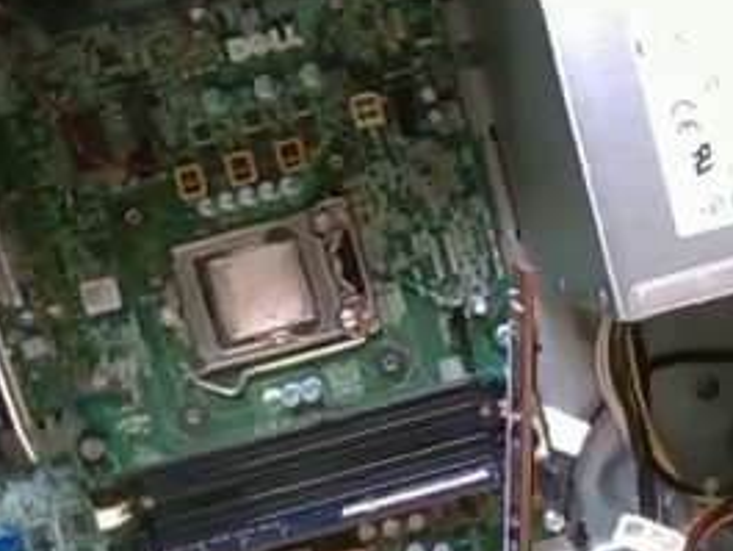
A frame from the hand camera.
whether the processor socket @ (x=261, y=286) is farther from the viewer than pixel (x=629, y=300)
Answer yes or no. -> Yes
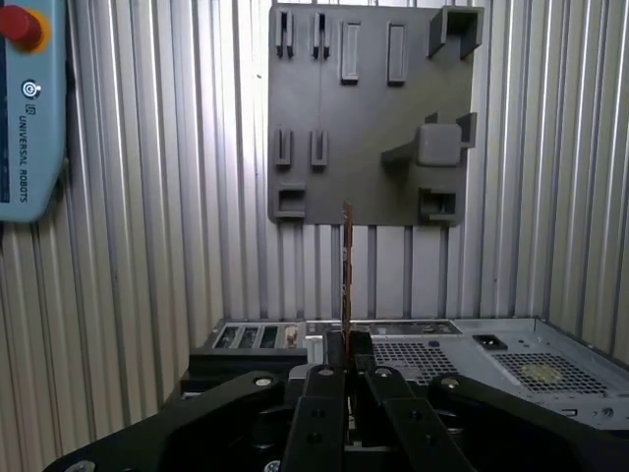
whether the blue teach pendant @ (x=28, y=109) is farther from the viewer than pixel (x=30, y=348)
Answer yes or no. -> No
